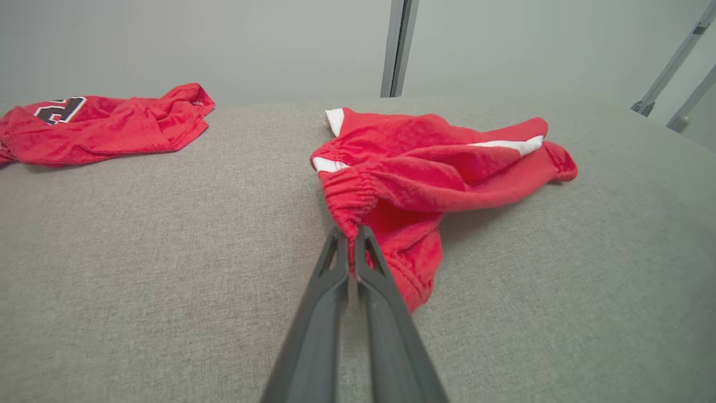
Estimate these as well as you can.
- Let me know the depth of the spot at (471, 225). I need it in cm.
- 23.3 cm
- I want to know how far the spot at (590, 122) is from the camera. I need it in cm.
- 41.6 cm
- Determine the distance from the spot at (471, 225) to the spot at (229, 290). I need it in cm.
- 19.3 cm
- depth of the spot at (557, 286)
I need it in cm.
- 20.2 cm
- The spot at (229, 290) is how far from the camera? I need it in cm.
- 18.3 cm
